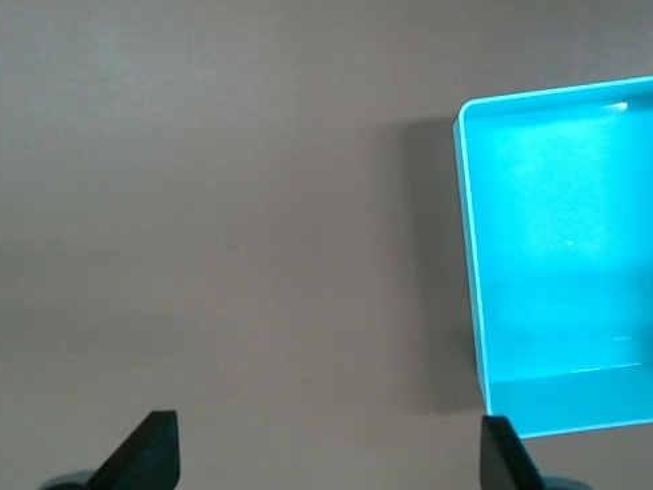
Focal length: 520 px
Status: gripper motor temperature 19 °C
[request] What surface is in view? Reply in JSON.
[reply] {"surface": "plain, smooth, grey-brown"}
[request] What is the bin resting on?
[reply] The bin is resting on a plain, flat surface.
[request] At what distance from the camera does the teal bin at (472, 248) appear, in m?
[reply] 0.480 m
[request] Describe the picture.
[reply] An empty bright blue bin sits at the right on a plain grey-brown surface, with two black gripper fingers showing at the bottom edge.
[request] Along the viewing direction, how far away is pixel (219, 462), in m?
[reply] 0.627 m
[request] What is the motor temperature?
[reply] 19 °C
